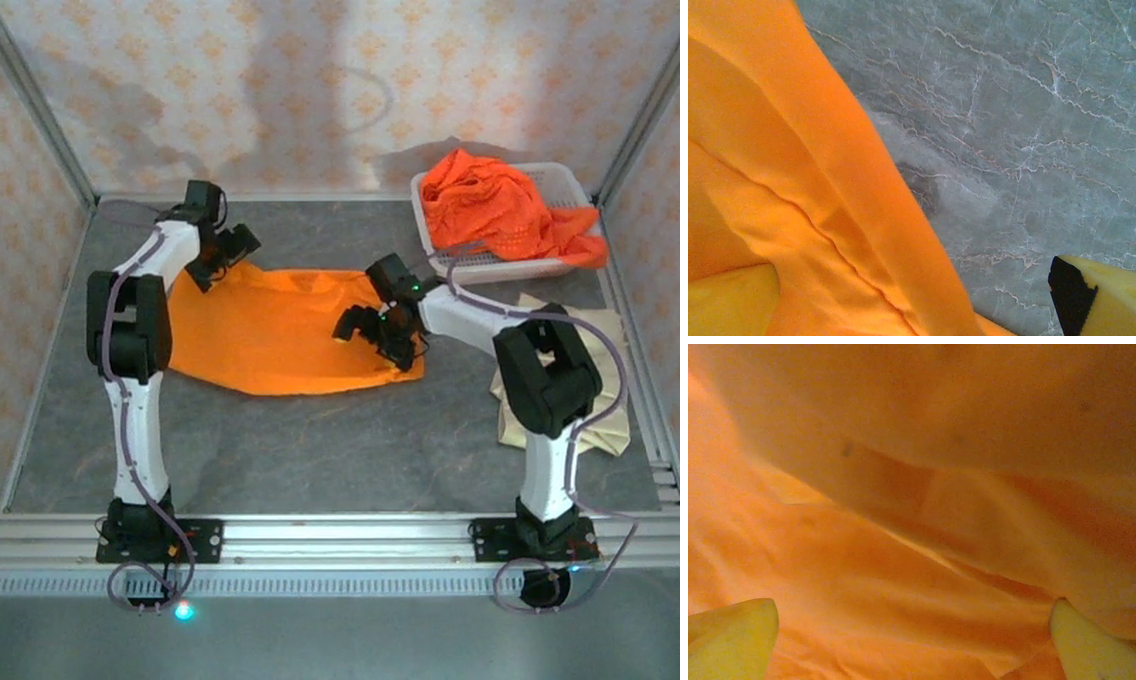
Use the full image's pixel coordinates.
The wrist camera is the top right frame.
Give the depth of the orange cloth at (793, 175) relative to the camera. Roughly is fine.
~0.09 m
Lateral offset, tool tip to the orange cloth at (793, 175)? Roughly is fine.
0.04 m left
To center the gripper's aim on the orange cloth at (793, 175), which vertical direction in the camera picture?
Up
